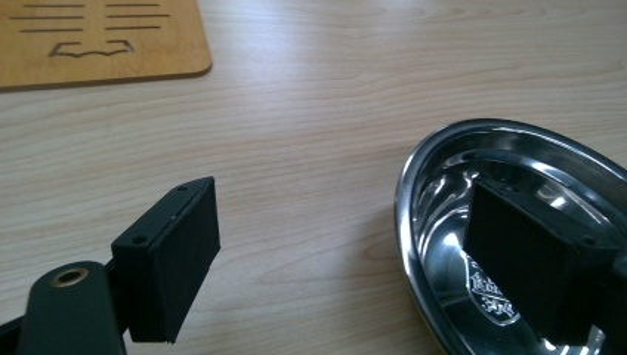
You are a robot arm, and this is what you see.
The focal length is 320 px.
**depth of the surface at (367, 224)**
Estimated at 16 cm.

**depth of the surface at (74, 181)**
Estimated at 15 cm.

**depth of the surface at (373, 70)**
Estimated at 24 cm.

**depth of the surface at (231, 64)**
Estimated at 22 cm.

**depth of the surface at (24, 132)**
Estimated at 16 cm.

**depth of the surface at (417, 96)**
Estimated at 23 cm.

